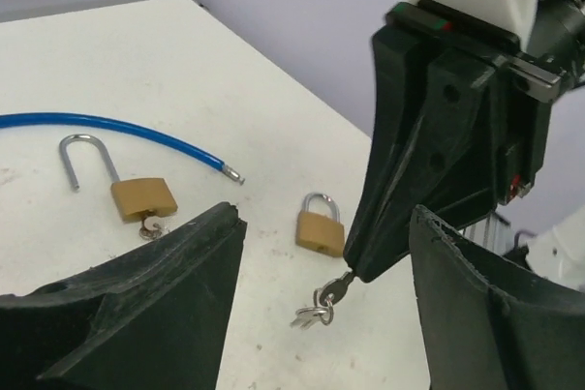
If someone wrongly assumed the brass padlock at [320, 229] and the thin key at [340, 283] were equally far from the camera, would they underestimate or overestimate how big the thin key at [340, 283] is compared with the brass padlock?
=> overestimate
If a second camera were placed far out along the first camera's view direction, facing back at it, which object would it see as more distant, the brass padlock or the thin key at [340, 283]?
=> the thin key
